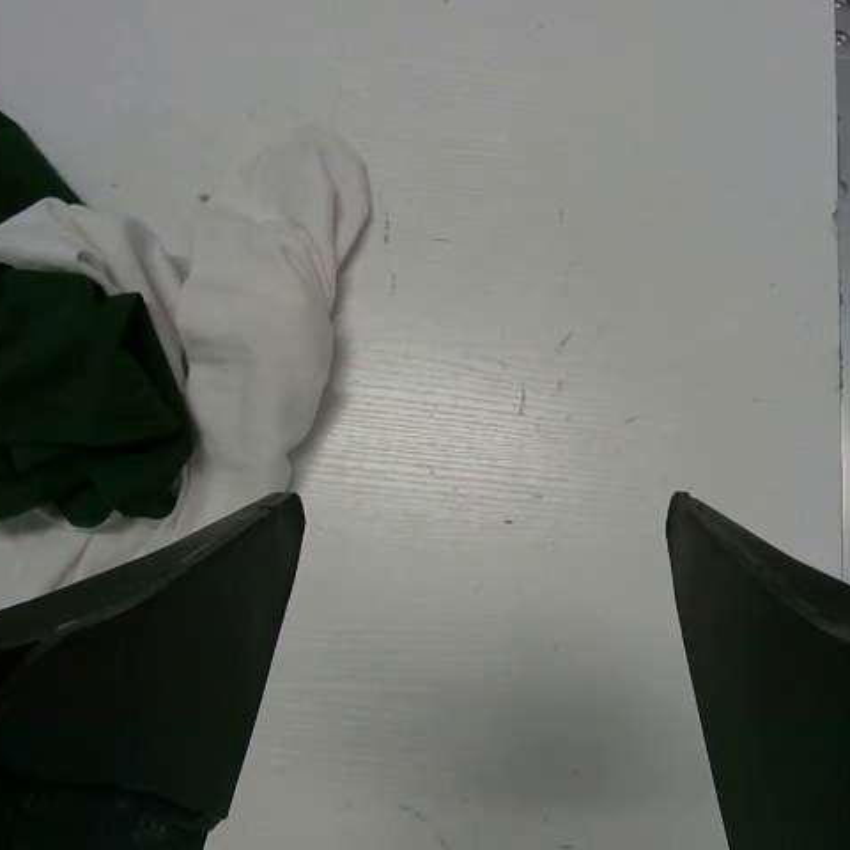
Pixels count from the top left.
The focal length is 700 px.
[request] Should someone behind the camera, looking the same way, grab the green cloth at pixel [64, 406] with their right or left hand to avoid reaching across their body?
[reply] Left
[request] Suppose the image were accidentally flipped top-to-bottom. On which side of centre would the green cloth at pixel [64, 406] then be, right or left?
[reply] Left
